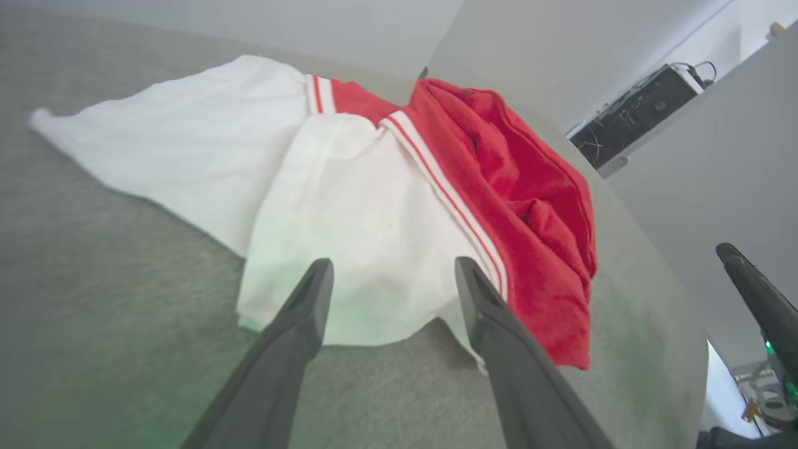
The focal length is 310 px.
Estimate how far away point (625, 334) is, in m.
0.28
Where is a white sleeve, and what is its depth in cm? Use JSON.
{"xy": [184, 144], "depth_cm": 13.9}
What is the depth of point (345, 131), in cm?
16.6
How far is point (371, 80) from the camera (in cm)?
29.1
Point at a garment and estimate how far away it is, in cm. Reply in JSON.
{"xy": [312, 172], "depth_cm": 14.3}
